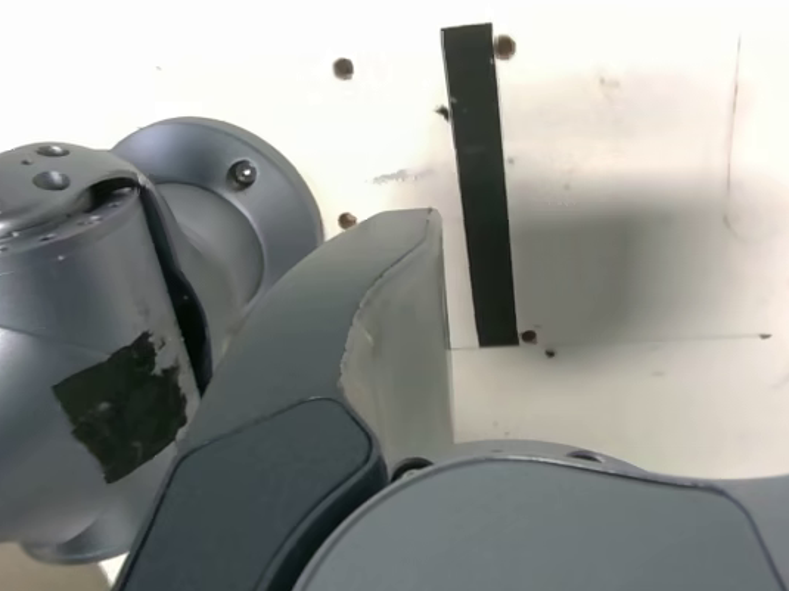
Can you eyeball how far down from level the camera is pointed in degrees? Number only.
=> 58
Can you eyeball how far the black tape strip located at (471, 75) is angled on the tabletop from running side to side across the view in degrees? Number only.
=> 80
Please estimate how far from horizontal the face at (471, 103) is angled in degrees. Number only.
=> 1
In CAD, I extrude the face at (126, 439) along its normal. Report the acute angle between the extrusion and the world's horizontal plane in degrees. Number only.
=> 34
